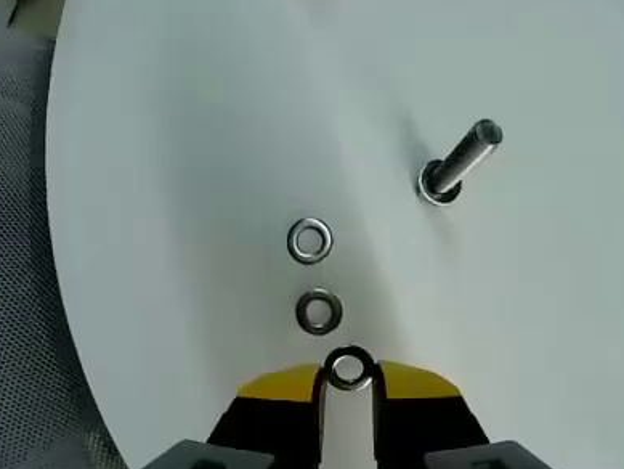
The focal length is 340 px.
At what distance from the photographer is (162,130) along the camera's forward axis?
0.157m

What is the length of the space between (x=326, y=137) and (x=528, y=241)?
108 millimetres

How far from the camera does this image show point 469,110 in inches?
5.75

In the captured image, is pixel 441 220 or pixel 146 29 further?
pixel 146 29

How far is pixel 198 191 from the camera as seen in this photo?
152 mm

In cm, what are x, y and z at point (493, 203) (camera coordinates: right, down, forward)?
(8.4, -1.4, 14.0)

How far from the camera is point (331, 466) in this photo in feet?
0.436

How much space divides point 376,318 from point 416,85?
4.40 inches

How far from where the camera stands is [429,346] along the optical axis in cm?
13.6

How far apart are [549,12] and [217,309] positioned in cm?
27.2

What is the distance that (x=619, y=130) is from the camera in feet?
0.451

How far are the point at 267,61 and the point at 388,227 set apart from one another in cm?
10.3

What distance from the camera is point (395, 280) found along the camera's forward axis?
0.462ft

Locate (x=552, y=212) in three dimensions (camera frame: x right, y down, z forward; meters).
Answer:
(0.119, -0.009, 0.137)

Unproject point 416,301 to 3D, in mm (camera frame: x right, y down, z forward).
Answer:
(44, 29, 139)

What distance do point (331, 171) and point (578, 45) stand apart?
0.191 m

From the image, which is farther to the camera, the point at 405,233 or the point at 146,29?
the point at 146,29

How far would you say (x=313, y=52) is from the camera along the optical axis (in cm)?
15.6

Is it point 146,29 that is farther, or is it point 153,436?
point 146,29

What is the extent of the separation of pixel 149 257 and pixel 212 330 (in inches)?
1.81

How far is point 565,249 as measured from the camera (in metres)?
0.135
